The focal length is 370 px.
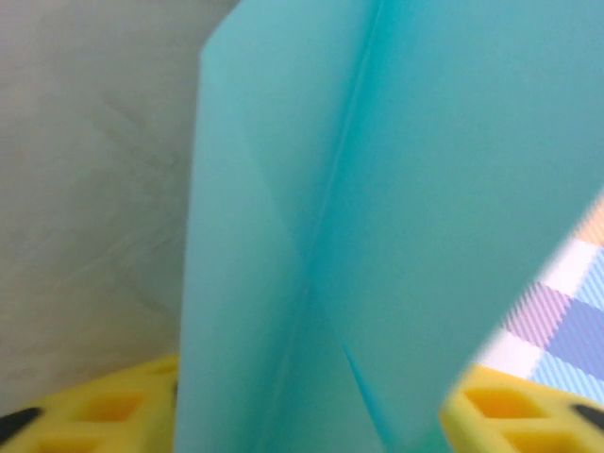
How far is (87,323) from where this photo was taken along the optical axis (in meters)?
0.074

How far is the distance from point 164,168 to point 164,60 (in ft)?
0.064

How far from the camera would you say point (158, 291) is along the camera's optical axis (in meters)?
0.084

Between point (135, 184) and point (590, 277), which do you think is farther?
point (590, 277)

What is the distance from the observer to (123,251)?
0.073m

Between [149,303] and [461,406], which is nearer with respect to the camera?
[461,406]

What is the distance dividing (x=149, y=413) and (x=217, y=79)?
0.198ft

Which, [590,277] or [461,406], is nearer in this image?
[461,406]

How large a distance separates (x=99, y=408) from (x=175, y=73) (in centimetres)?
6.4

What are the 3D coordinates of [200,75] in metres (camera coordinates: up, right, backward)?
(0.029, -0.018, -0.070)

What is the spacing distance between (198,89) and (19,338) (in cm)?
5.6

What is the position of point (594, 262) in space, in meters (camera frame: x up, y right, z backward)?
(-0.050, 0.421, -0.522)

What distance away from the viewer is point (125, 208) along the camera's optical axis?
70 mm

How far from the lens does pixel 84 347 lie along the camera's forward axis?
0.248 feet

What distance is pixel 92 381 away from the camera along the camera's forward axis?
2.88 inches

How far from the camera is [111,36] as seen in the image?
5.7 cm

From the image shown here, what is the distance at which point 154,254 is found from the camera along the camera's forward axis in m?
0.079

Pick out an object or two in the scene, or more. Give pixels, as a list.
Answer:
- paper plane (377, 189)
